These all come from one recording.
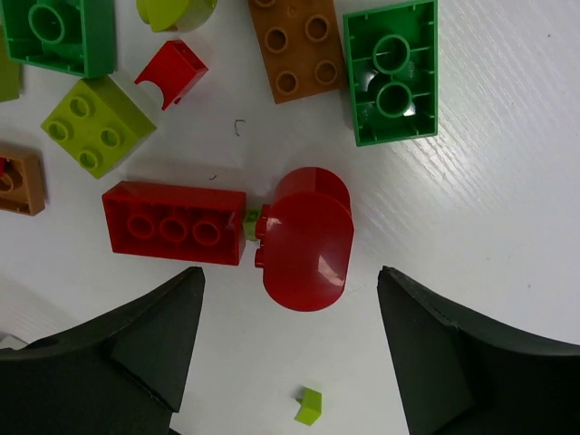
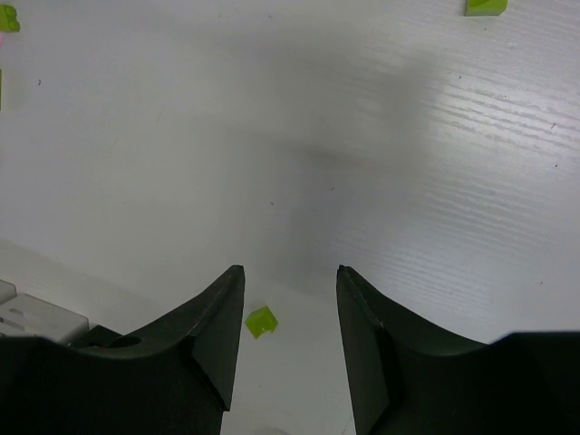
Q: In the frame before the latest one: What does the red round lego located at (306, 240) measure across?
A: 4 centimeters
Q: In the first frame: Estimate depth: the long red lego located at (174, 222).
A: 17 centimeters
